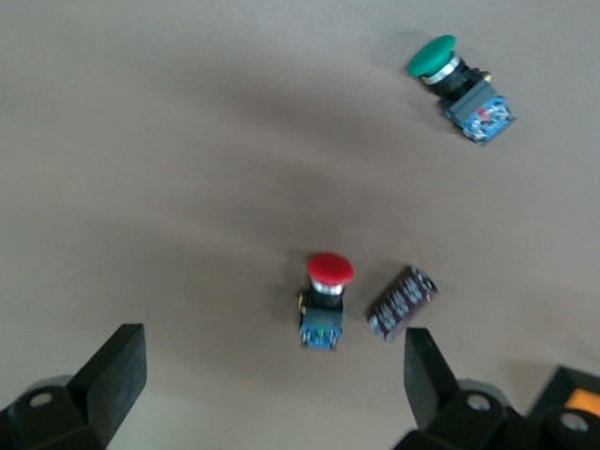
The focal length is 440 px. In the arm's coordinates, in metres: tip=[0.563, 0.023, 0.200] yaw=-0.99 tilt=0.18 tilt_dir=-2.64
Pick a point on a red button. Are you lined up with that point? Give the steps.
Red button: at (330, 269)
Going straight down, the gripper lands at: (295, 176)
Offset right in the picture ≈ 0.028 m
Offset up in the picture ≈ -0.074 m
Picture right, in the arm's axes = (cos(yaw), sin(yaw)) = (cos(-0.99), sin(-0.99)) = (0.549, -0.836)
Picture up, in the arm's axes = (-sin(yaw), cos(yaw)) = (0.836, 0.549)
Move = offset right × picture right + offset up × picture up = 0.028 × (0.549, -0.836) + (-0.074) × (0.836, 0.549) = (-0.046, -0.064) m
Goal = tip + move = (0.563, 0.023) + (-0.046, -0.064) = (0.517, -0.041) m
Distance to move = √((-0.046)² + (-0.064)²) = 0.079 m
Lined up (within 0.02 m)? 0.079 ≥ 0.02, so no
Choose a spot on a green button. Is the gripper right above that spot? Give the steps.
Green button: at (436, 54)
Going straight down, the gripper lands at: (295, 176)
Offset right in the picture ≈ 0.096 m
Offset up in the picture ≈ 0.096 m
Picture right, in the arm's axes = (cos(yaw), sin(yaw)) = (cos(-0.99), sin(-0.99)) = (0.549, -0.836)
Picture up, in the arm's axes = (-sin(yaw), cos(yaw)) = (0.836, 0.549)
Move = offset right × picture right + offset up × picture up = 0.096 × (0.549, -0.836) + 0.096 × (0.836, 0.549) = (0.133, -0.028) m
Goal = tip + move = (0.563, 0.023) + (0.133, -0.028) = (0.696, -0.005) m
Distance to move = √(0.133² + (-0.028)²) = 0.136 m
Lined up (within 0.02 m)? 0.136 ≥ 0.02, so no
